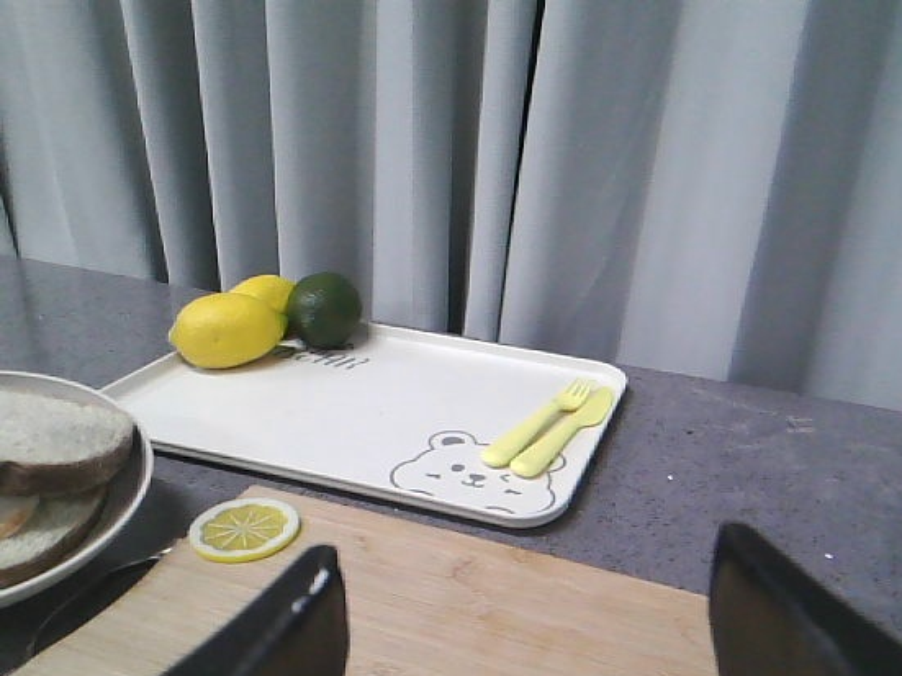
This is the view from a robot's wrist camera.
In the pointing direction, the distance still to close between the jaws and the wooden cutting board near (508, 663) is 20.8 centimeters.
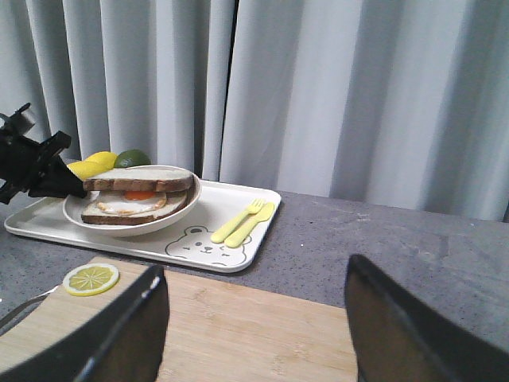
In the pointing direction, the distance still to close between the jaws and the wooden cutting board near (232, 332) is 21.1 centimeters.
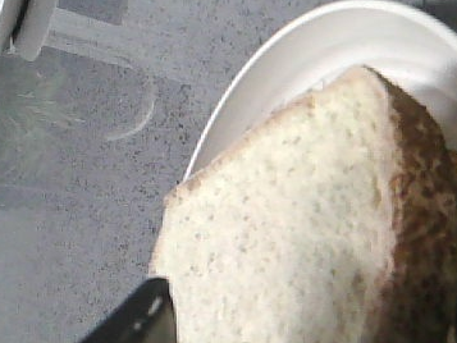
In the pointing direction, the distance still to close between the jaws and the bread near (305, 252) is 3.2 centimeters.
